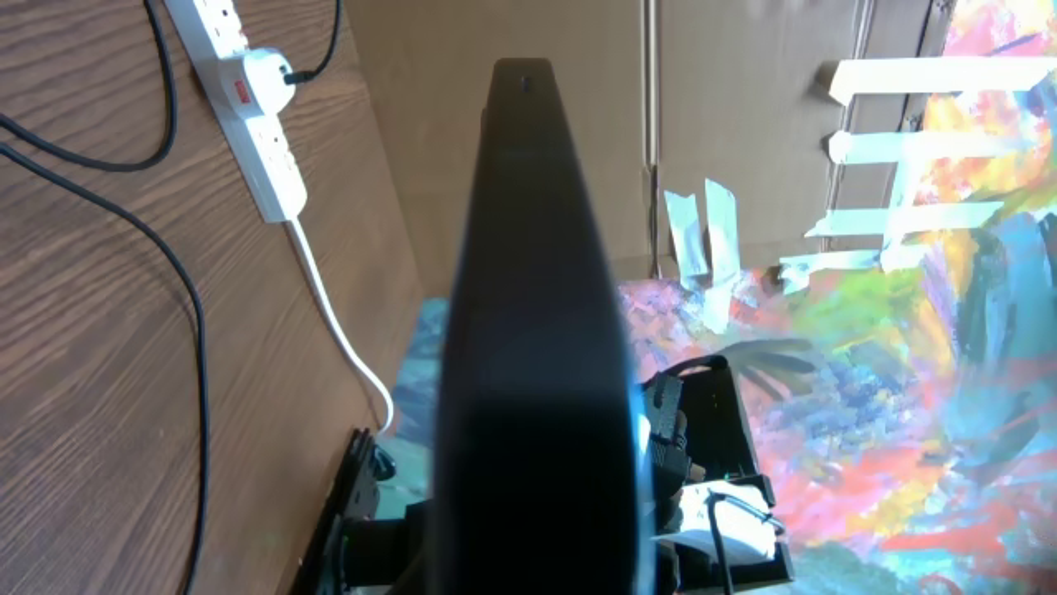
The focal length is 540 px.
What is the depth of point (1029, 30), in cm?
78.2
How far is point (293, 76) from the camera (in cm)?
46.8
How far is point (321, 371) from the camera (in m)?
0.597
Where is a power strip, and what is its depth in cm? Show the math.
Location: (240, 71)
Edge pixels: (217, 115), (286, 84)
Span in pixels = √((286 − 217)² + (115 − 84)²) = 76 px
Physical span ≈ 6.4 cm
Distance from the camera = focal length × physical span / span in pixels = 540 × 6.4 / 76 = 45.5 cm
